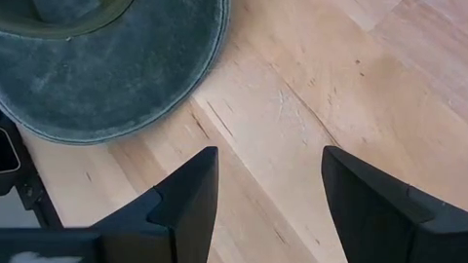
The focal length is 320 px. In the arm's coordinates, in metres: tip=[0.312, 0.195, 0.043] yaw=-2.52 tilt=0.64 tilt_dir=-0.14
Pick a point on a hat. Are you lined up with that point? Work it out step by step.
Hat: pixel (87, 15)
Going straight down, the gripper lands at: (318, 155)
Gap right in the image ~ -0.156 m
Gap up in the image ~ 0.092 m
Image right, in the arm's axes = (cos(yaw), sin(yaw)) = (cos(-2.52), sin(-2.52)) = (-0.813, -0.582)
Image up, in the arm's axes = (-sin(yaw), cos(yaw)) = (0.582, -0.813)
Move = gap right * image right + gap up * image up = -0.156 * (-0.813, -0.582) + 0.092 * (0.582, -0.813) = (0.180, 0.016) m
Target = tip + move = (0.312, 0.195) + (0.180, 0.016) = (0.492, 0.211) m
Distance to move = sqrt(0.180**2 + 0.016**2) = 0.181 m
Lined up (within 0.02 m)? 0.181 >= 0.02, so no
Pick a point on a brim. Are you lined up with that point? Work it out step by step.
Brim: pixel (85, 87)
Going straight down, the gripper lands at: (318, 155)
Gap right in the image ~ -0.132 m
Gap up in the image ~ 0.038 m
Image right, in the arm's axes = (cos(yaw), sin(yaw)) = (cos(-2.52), sin(-2.52)) = (-0.813, -0.582)
Image up, in the arm's axes = (-sin(yaw), cos(yaw)) = (0.582, -0.813)
Move = gap right * image right + gap up * image up = -0.132 * (-0.813, -0.582) + 0.038 * (0.582, -0.813) = (0.129, 0.046) m
Target = tip + move = (0.312, 0.195) + (0.129, 0.046) = (0.441, 0.241) m
Distance to move = sqrt(0.129**2 + 0.046**2) = 0.137 m
Lined up (within 0.02 m)? 0.137 >= 0.02, so no
